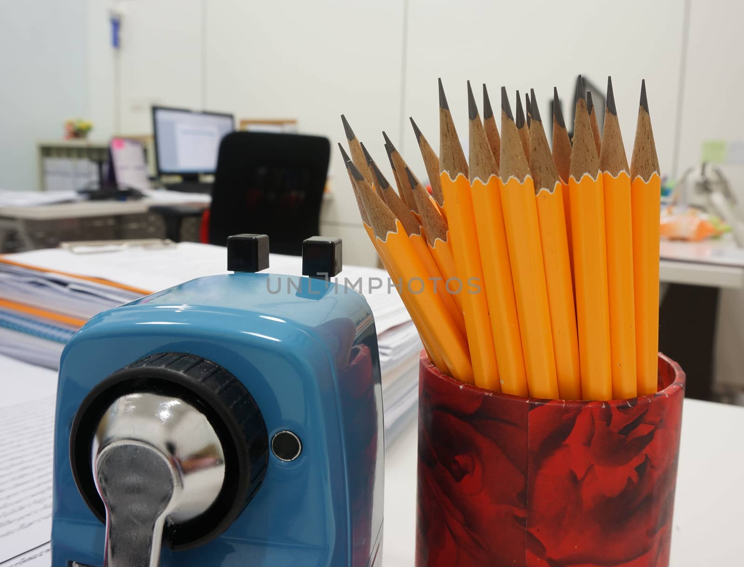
Not the length, the width: how wide is the bundle of yellow pencils, in centimetres? Roughly is fine. Spell it out. nine centimetres
dist the pencil holder at (545, 477) to the bundle of yellow pencils at (524, 247), in centimetres? Roughly is fine. Spell it out. six centimetres
Need depth of the bundle of yellow pencils from the camera. Give it in centimetres. Roughly is fine. Spell it out. twenty-two centimetres
